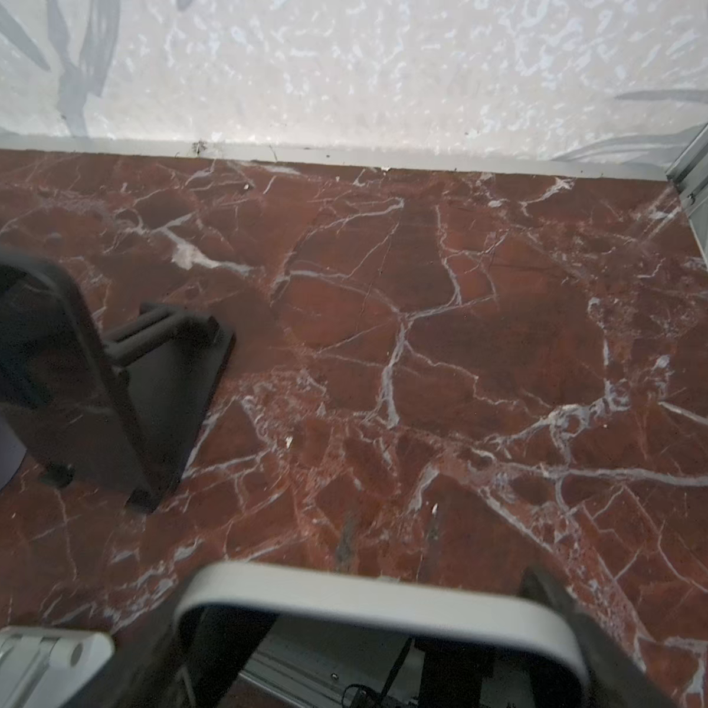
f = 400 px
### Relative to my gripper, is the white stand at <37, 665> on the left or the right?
Left.

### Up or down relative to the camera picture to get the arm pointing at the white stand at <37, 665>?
Down.

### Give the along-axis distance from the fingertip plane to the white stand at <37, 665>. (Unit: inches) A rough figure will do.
2 inches.

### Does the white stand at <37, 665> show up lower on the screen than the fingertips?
Yes.

